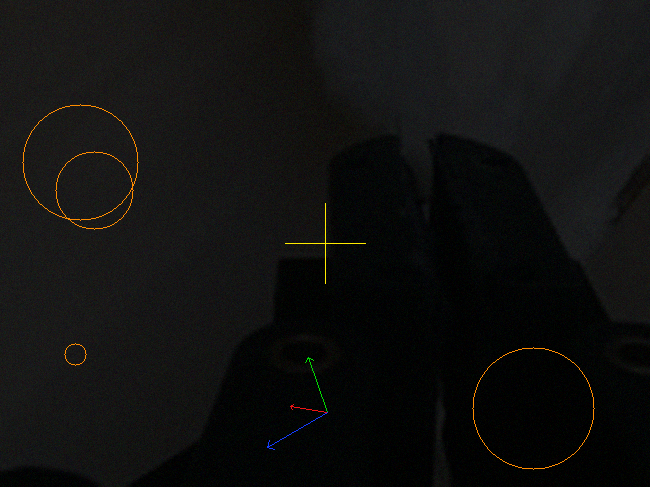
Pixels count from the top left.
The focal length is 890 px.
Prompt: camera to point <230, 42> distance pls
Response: 19.0 cm

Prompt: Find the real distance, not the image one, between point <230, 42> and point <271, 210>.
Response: 4.1 cm

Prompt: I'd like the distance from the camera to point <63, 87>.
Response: 18.4 cm

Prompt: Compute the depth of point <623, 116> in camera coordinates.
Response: 17.7 cm

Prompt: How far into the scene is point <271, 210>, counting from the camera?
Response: 17.6 cm

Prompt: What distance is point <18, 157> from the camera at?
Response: 17.7 cm

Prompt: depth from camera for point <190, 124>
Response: 18.2 cm

